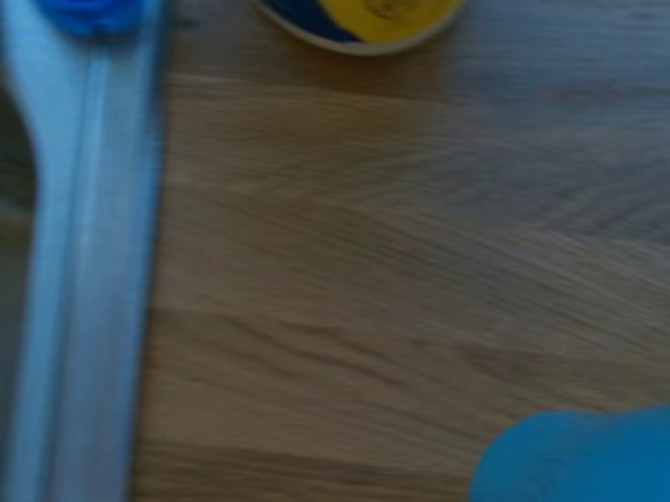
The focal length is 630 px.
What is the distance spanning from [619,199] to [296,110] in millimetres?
138

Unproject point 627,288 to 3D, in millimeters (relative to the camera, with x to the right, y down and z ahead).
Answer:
(113, 13, 251)

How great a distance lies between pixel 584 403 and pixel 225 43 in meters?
0.21

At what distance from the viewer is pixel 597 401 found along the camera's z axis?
241 mm

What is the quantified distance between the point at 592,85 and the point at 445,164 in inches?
2.90

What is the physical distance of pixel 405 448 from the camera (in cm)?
23.5

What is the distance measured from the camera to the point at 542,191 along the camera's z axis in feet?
0.85

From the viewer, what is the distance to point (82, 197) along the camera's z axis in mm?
250

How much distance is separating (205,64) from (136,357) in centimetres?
12.5

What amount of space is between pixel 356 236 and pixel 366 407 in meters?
0.07

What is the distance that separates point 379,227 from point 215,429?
3.94 inches

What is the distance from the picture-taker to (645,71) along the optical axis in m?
0.27

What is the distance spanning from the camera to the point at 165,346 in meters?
0.24

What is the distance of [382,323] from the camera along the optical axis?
0.804ft

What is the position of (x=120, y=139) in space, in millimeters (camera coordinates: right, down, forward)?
(-90, -47, 256)

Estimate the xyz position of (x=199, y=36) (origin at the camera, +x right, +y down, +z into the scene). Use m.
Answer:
(-0.062, -0.094, 0.270)

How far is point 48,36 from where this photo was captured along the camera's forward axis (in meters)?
0.27

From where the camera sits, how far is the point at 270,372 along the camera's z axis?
23.9 centimetres
